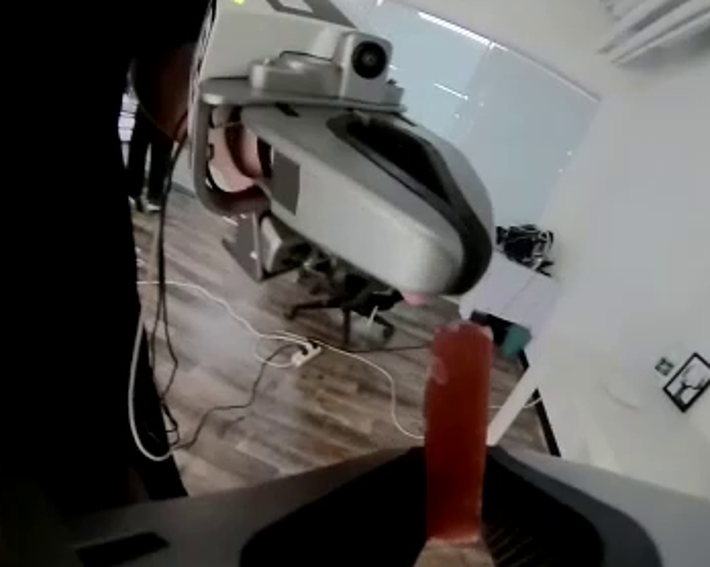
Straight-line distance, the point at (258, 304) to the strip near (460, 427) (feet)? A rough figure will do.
approximately 6 feet

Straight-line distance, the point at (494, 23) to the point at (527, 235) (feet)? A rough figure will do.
approximately 6 feet

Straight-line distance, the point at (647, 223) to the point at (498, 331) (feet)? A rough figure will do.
approximately 5 feet

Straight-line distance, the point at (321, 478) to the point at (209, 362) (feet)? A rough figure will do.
approximately 5 feet

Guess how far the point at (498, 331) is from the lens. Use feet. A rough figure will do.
approximately 8 feet

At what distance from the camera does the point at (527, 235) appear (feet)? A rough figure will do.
approximately 7 feet

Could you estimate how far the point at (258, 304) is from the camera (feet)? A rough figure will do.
approximately 6 feet

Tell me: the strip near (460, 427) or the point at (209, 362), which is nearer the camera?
the strip near (460, 427)

